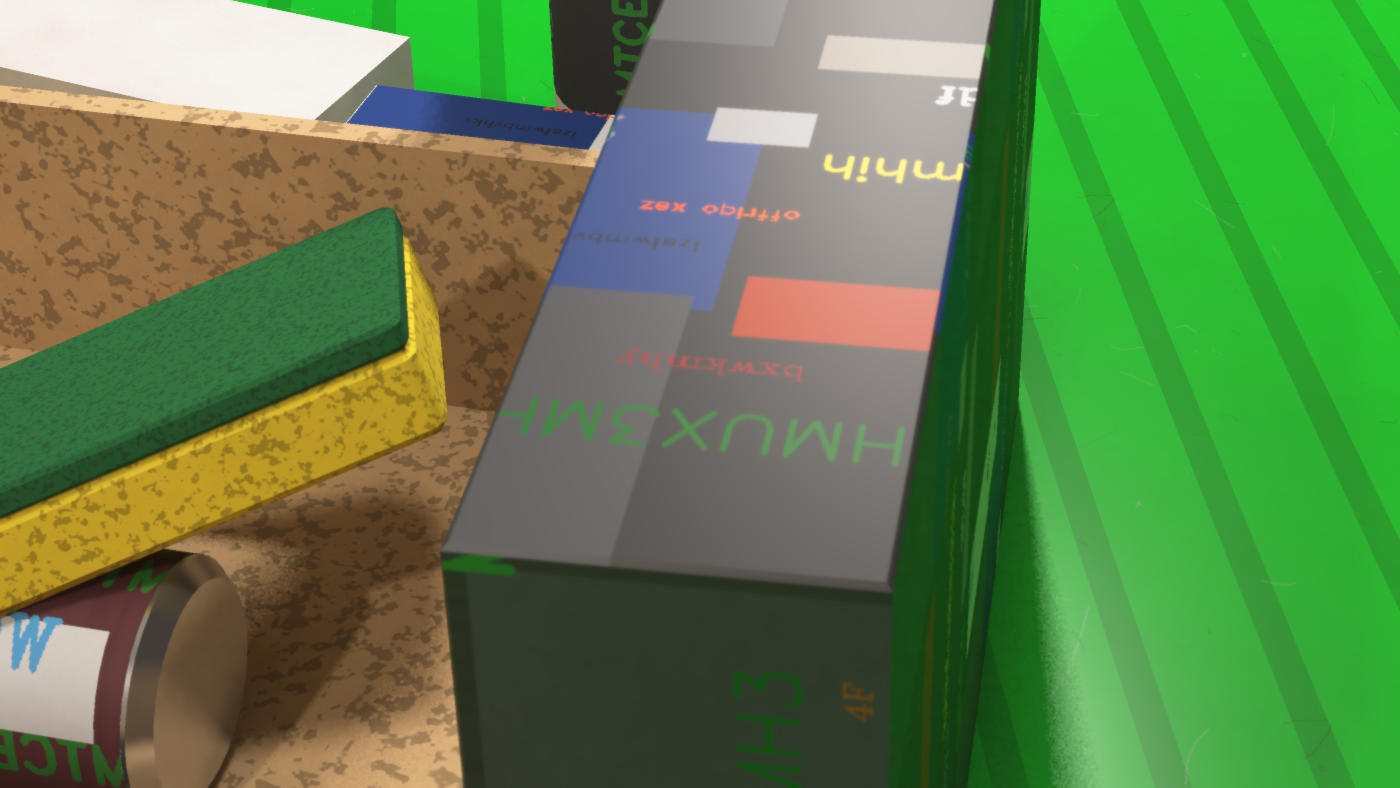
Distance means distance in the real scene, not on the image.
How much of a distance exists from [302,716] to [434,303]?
91 millimetres

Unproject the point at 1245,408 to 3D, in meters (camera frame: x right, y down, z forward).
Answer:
(0.132, 0.004, 0.655)

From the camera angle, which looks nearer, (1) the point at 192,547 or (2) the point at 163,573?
(2) the point at 163,573

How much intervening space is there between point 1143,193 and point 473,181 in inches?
8.29

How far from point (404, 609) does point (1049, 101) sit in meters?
0.283

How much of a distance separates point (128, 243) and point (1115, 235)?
25.8cm

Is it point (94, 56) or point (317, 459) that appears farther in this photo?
point (94, 56)

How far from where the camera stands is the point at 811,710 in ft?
1.054

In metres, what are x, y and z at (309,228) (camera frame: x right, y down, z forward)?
(-0.092, -0.039, 0.637)

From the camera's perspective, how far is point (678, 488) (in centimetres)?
32.5

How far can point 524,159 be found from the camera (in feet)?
2.005

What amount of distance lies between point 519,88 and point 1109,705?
0.308 metres

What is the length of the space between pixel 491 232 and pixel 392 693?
115 mm

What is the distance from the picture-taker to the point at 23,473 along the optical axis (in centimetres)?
50.6

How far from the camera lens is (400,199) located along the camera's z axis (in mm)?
626

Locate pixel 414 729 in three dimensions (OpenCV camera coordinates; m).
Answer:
(-0.059, 0.070, 0.562)

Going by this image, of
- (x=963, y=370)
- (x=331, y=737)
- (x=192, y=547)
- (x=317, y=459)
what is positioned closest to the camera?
(x=963, y=370)

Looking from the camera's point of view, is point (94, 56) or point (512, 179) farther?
point (94, 56)

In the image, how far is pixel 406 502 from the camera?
626mm

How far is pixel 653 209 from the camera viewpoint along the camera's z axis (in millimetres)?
378

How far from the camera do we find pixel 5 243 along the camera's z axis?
0.663 m

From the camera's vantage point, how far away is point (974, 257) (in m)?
0.419

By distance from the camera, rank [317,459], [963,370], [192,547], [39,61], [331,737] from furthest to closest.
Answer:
[39,61] → [192,547] → [331,737] → [317,459] → [963,370]
